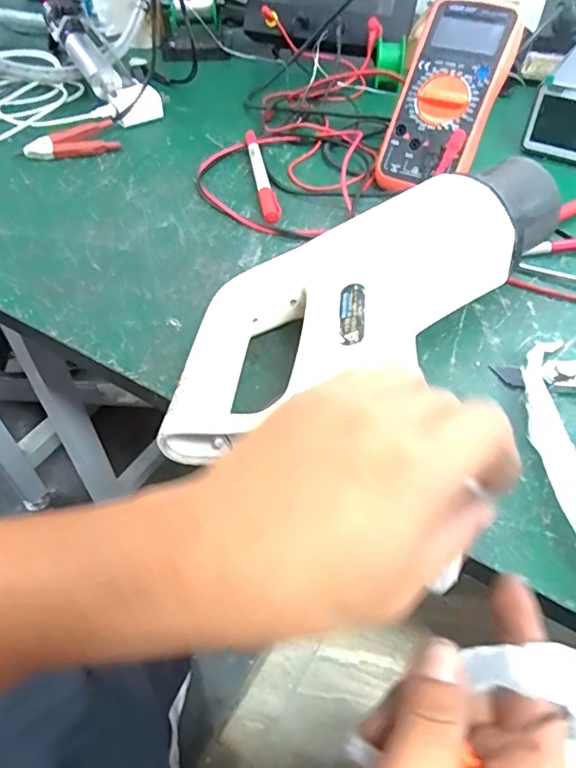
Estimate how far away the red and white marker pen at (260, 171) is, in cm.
49.6
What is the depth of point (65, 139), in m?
0.535
